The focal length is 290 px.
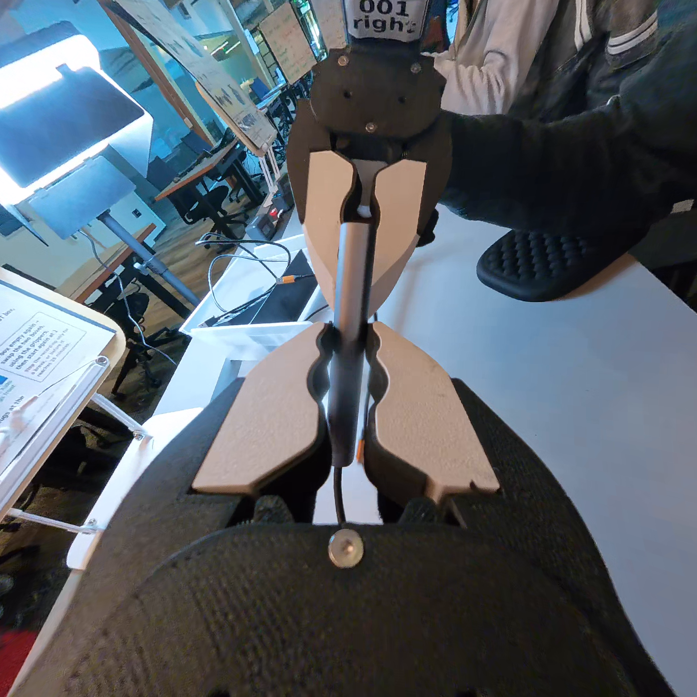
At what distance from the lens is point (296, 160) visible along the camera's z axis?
6.42 inches

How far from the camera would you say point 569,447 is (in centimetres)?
24.3

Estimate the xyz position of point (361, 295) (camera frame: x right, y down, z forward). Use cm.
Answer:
(0.5, -2.1, 11.8)

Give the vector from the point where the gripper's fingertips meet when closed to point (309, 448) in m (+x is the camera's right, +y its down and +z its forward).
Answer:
(-0.009, 0.034, -0.073)

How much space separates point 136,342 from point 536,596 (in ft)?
8.647

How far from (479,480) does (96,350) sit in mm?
497

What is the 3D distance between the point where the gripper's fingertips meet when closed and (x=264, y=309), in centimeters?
34.1

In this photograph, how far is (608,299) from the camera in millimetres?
306

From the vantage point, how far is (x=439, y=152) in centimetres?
16.0

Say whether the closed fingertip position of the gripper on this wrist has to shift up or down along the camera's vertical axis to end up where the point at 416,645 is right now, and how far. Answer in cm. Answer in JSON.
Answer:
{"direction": "down", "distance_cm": 5.0}

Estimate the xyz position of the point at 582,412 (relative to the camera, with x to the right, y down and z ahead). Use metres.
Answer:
(0.204, 0.055, 0.254)

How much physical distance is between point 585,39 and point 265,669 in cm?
106.1

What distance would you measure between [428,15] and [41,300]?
20.01 inches

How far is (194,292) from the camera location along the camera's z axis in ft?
9.850

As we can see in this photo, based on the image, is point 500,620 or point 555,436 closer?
point 500,620

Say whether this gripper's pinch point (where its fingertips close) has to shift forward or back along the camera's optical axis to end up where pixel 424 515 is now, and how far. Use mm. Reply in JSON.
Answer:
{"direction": "back", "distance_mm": 87}

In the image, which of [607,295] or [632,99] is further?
[607,295]

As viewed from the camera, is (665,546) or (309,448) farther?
(665,546)

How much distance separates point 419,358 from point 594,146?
310mm

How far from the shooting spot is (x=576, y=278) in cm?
32.4

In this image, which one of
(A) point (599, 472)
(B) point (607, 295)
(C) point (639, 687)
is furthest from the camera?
(B) point (607, 295)

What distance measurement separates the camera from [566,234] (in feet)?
1.049

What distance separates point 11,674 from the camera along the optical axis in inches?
40.24

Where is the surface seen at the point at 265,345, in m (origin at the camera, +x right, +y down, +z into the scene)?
(-0.125, -0.005, 0.440)

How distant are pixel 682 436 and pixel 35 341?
2.135ft

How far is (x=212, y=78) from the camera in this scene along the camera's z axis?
0.896 metres

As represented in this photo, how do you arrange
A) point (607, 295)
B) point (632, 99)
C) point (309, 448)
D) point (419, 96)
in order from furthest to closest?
point (607, 295) → point (632, 99) → point (419, 96) → point (309, 448)
